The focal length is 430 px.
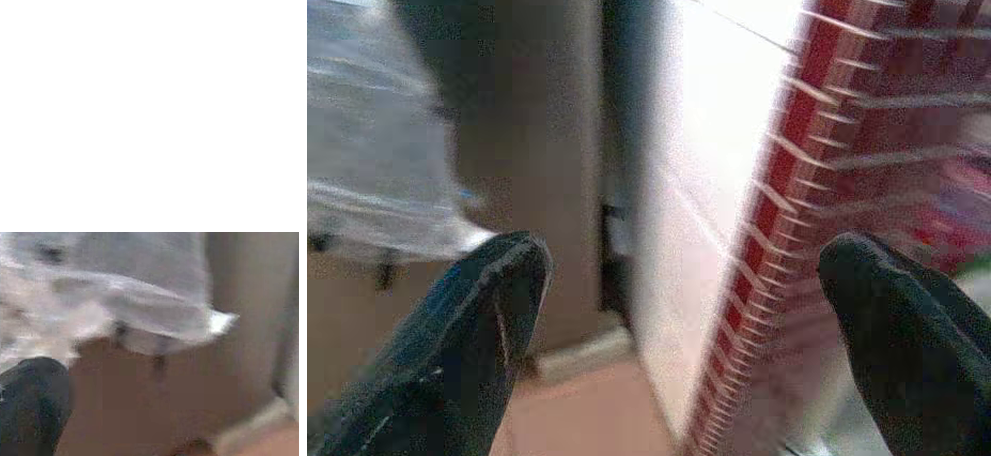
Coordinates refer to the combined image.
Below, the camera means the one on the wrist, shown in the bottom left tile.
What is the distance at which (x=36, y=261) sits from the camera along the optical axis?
1.223 ft

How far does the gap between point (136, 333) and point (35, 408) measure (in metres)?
0.408

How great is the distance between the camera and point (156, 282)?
476 millimetres

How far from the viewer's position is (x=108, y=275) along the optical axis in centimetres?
42.9

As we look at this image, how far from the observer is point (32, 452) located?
0.080 m

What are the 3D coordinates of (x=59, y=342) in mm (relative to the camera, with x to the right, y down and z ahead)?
(-88, -1, 430)

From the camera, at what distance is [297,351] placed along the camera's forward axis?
0.872 m

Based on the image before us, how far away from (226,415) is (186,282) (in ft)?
1.417

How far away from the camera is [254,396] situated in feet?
2.846

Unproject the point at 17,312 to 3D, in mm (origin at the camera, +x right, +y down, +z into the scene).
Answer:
(-120, -28, 402)

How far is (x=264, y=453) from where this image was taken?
891 millimetres

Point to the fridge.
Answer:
[255, 264]

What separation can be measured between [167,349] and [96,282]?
0.493ft

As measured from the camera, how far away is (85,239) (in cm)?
39.8

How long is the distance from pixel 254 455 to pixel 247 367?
0.211 meters
